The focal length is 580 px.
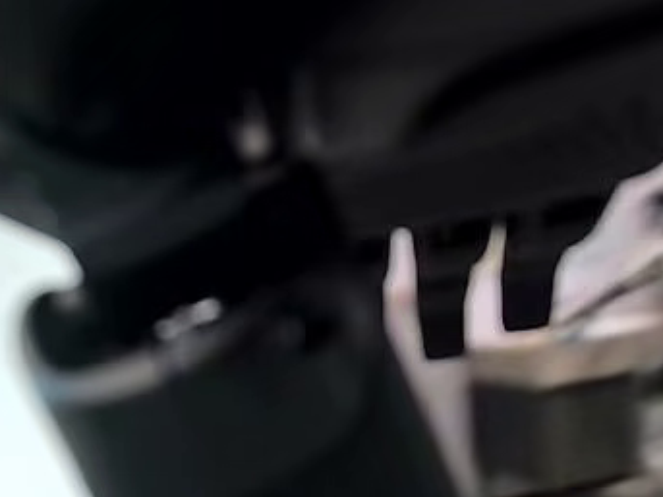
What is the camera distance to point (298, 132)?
6.2 centimetres

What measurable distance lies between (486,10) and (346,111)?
0.048 feet

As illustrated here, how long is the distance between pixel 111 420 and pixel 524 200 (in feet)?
0.181

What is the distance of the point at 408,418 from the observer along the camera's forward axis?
73 mm

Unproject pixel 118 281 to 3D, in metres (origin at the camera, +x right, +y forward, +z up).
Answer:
(-0.024, 0.065, -0.004)

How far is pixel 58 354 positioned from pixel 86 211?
1.7 centimetres

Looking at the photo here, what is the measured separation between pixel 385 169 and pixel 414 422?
32 millimetres

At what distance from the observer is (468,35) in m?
0.056

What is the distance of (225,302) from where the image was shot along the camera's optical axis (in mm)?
64

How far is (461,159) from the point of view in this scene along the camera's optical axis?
0.067 meters

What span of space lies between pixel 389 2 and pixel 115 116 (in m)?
0.026

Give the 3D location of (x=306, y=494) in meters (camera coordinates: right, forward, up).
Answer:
(-0.003, 0.064, -0.029)

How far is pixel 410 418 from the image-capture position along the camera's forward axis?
73mm

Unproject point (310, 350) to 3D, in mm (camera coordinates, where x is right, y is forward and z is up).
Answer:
(-2, 63, -11)

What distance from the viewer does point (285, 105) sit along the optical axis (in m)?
0.059

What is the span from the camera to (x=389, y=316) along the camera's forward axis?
0.239 feet

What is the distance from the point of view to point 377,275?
0.073m
